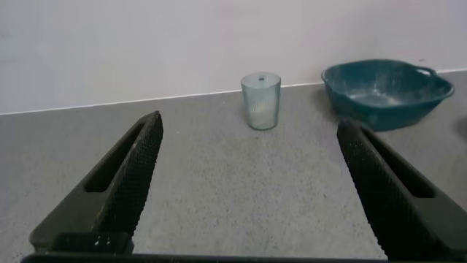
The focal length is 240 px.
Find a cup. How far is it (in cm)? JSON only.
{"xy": [260, 101], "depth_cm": 48.6}
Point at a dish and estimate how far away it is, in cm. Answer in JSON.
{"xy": [387, 91], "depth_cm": 56.7}
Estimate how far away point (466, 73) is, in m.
0.624
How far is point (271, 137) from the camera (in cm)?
50.8
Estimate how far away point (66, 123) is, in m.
0.674
